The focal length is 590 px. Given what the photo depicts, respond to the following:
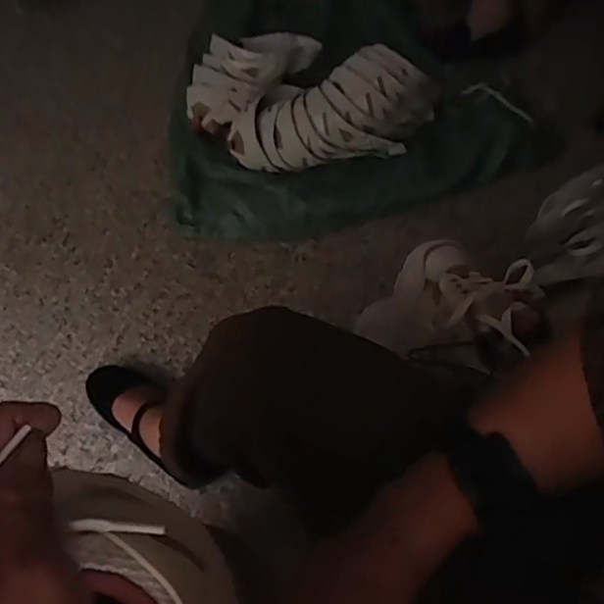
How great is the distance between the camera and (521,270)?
64.0cm

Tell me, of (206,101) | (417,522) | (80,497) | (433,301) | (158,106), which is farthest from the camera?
(158,106)

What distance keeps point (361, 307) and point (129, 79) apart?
86.3cm

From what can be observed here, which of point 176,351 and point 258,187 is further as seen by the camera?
point 258,187

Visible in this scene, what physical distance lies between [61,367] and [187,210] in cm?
35.2

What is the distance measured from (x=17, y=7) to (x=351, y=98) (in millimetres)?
962

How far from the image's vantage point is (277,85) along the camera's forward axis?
1161 mm

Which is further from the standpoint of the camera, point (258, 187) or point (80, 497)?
point (258, 187)

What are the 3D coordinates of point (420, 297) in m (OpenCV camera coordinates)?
(0.138, -0.005, 0.692)

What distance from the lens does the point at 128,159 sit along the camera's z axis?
1221mm

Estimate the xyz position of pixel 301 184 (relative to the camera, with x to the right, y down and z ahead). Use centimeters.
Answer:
(-0.1, -21.0, 105.9)

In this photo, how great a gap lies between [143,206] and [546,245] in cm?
71.6

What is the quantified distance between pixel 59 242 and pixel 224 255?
316 millimetres

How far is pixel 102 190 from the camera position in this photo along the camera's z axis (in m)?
1.16

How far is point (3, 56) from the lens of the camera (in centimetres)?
138.6

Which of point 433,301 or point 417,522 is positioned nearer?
point 417,522

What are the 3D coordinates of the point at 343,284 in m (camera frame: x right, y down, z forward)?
(0.070, -0.029, 1.002)

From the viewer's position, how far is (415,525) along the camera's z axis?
0.33 metres

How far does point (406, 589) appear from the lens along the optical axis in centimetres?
32.2

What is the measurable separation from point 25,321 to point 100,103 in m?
0.60

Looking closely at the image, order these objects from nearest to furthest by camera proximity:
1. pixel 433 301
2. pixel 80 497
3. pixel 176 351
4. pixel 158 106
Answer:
pixel 80 497 → pixel 433 301 → pixel 176 351 → pixel 158 106

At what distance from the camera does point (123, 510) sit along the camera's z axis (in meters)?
0.25

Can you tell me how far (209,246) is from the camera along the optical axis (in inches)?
41.75
